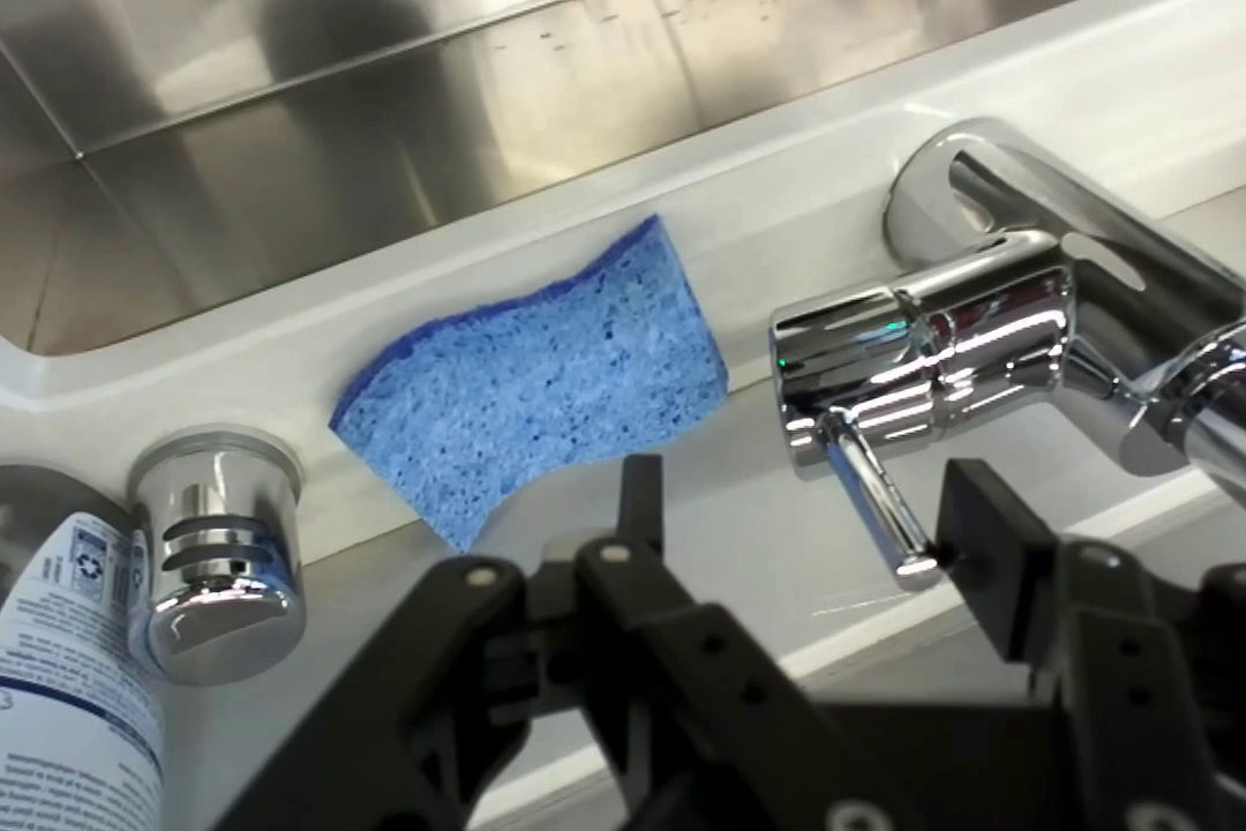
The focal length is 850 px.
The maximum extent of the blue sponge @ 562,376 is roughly 0.104 metres.
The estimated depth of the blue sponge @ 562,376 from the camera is 0.253 metres.
